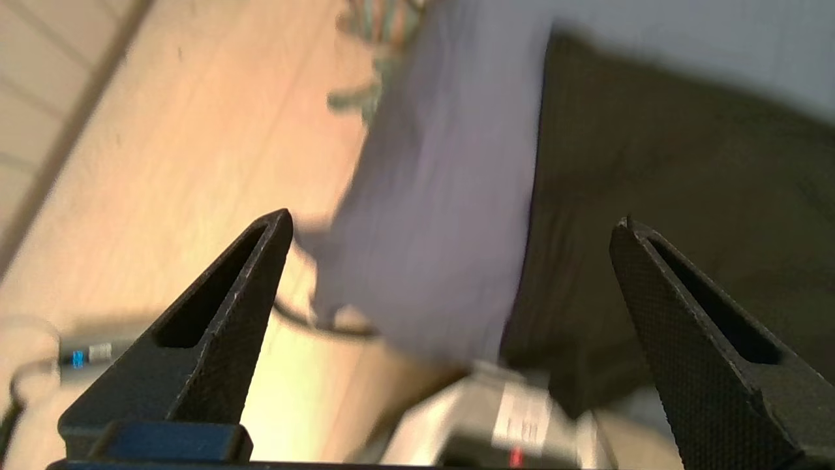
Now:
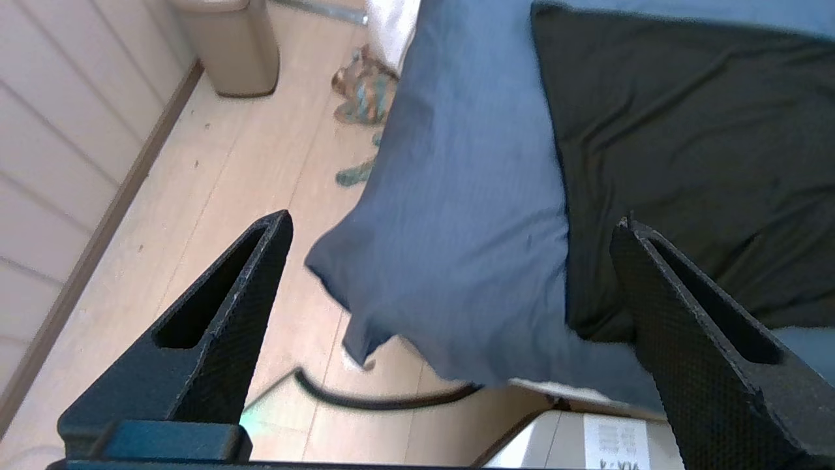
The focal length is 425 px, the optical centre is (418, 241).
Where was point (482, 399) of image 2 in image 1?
hidden
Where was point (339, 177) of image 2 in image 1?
[331, 98]
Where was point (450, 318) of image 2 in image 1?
[404, 330]
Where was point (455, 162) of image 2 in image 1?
[434, 196]
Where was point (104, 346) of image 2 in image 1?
[81, 235]
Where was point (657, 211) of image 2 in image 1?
[606, 277]
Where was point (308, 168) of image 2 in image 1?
[300, 81]
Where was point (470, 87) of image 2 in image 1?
[466, 115]
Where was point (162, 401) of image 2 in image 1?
on the gripper
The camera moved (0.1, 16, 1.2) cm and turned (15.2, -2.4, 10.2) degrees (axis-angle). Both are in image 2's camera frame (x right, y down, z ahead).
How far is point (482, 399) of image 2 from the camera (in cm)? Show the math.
Match in image 1: hidden, so can't triangulate
Depth by eye ≈ 108.3 cm
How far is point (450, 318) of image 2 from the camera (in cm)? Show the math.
Match in image 1: (404, 330)
Lens distortion: small
Corrected for the turn = (404, 330) rotated by (-15.2, 2.4, -10.2) degrees = (450, 457)
Parallax in y = 457 - 318 = 139 px
Pixels from centre = 457 - 241 = 216 px
Depth = (focal length × move down - pixels from centre × move ahead) / parallax = (425 × 16 - 216 × 1.2) / 139 = (6800 - 259.2) / 139 = 6540.8 / 139 = 47.1 cm
